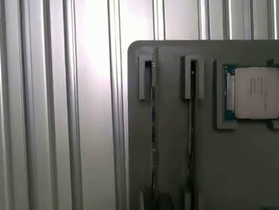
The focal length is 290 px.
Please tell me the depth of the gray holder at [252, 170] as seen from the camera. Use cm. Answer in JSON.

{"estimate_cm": 25.4}

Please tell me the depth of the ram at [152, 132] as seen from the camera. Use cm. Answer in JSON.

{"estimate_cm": 24.8}

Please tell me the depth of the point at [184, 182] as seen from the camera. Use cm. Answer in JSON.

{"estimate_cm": 25.3}

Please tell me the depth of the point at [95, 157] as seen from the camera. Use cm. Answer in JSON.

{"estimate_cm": 26.1}

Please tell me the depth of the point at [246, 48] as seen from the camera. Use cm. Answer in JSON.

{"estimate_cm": 24.8}

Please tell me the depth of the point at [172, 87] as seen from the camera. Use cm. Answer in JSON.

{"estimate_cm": 24.9}

